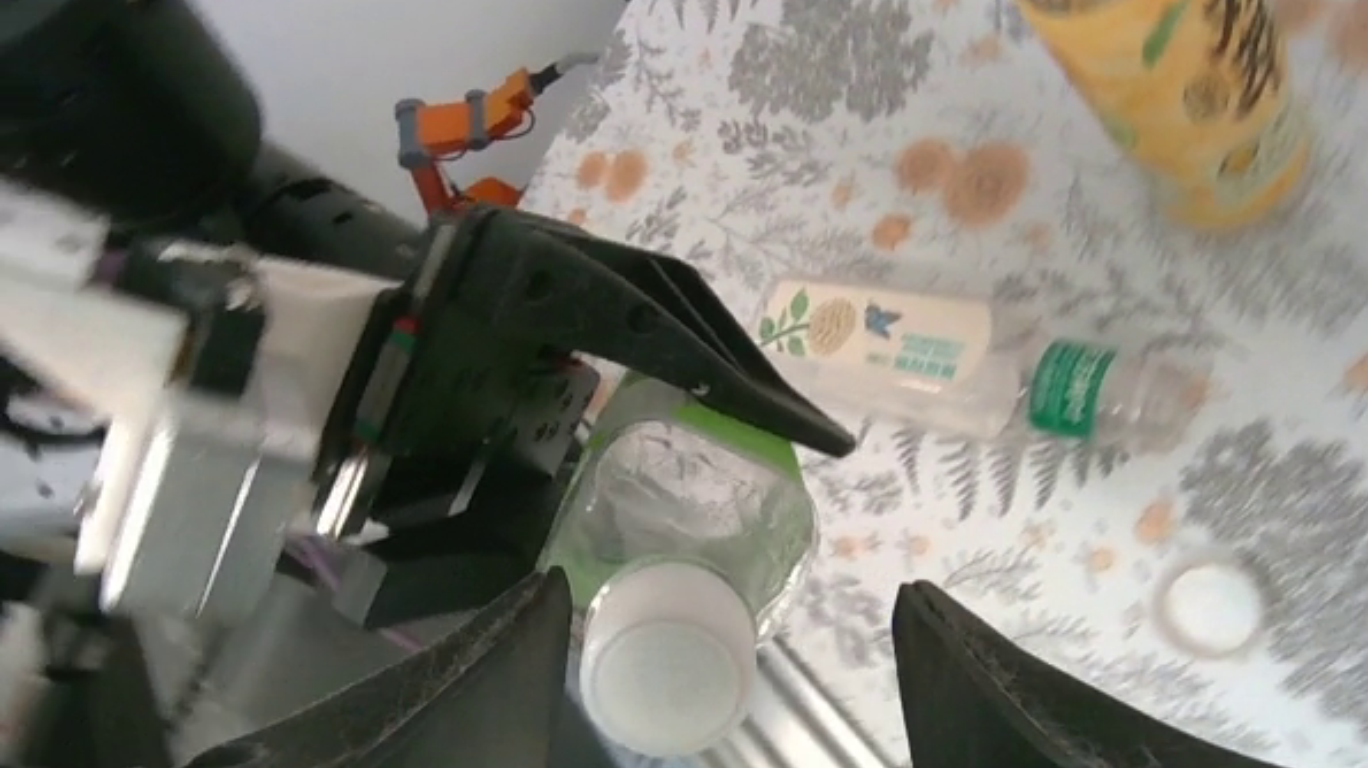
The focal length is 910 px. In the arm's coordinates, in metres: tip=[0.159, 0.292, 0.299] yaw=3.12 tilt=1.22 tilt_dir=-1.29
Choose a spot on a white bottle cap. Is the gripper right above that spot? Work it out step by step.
White bottle cap: at (670, 670)
Going straight down, the gripper lands at: (1183, 662)
Error right in the picture ≈ -0.017 m
Error up in the picture ≈ -0.011 m
Picture right, in the arm's axes = (cos(yaw), sin(yaw)) = (cos(3.12), sin(3.12)) = (-1.000, 0.022)
Picture up, in the arm's axes = (-sin(yaw), cos(yaw)) = (-0.022, -1.000)
Move = error right × picture right + error up × picture up = -0.017 × (-1.000, 0.022) + (-0.011) × (-0.022, -1.000) = (0.017, 0.011) m
New position = tip + move = (0.159, 0.292) + (0.017, 0.011) = (0.176, 0.303) m
Length of the move = √(0.017² + 0.011²) = 0.02025 m
Lined up (within 0.02 m)? 0.02025 ≥ 0.02, so no
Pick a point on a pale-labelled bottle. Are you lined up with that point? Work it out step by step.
Pale-labelled bottle: at (886, 343)
Going straight down, the gripper lands at: (1183, 662)
Error right in the picture ≈ -0.094 m
Error up in the picture ≈ 0.142 m
Picture right, in the arm's axes = (cos(yaw), sin(yaw)) = (cos(3.12), sin(3.12)) = (-1.000, 0.022)
Picture up, in the arm's axes = (-sin(yaw), cos(yaw)) = (-0.022, -1.000)
Move = error right × picture right + error up × picture up = -0.094 × (-1.000, 0.022) + 0.142 × (-0.022, -1.000) = (0.091, -0.144) m
New position = tip + move = (0.159, 0.292) + (0.091, -0.144) = (0.250, 0.148) m
Length of the move = √(0.091² + (-0.144)²) = 0.170 m
Lined up (within 0.02 m)? 0.170 ≥ 0.02, so no
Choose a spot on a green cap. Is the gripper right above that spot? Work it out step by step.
Green cap: at (1070, 389)
Going straight down, the gripper lands at: (1183, 662)
Error right in the picture ≈ -0.021 m
Error up in the picture ≈ 0.109 m
Picture right, in the arm's axes = (cos(yaw), sin(yaw)) = (cos(3.12), sin(3.12)) = (-1.000, 0.022)
Picture up, in the arm's axes = (-sin(yaw), cos(yaw)) = (-0.022, -1.000)
Move = error right × picture right + error up × picture up = -0.021 × (-1.000, 0.022) + 0.109 × (-0.022, -1.000) = (0.019, -0.109) m
New position = tip + move = (0.159, 0.292) + (0.019, -0.109) = (0.178, 0.183) m
Length of the move = √(0.019² + (-0.109)²) = 0.111 m
Lined up (within 0.02 m)? 0.111 ≥ 0.02, so no
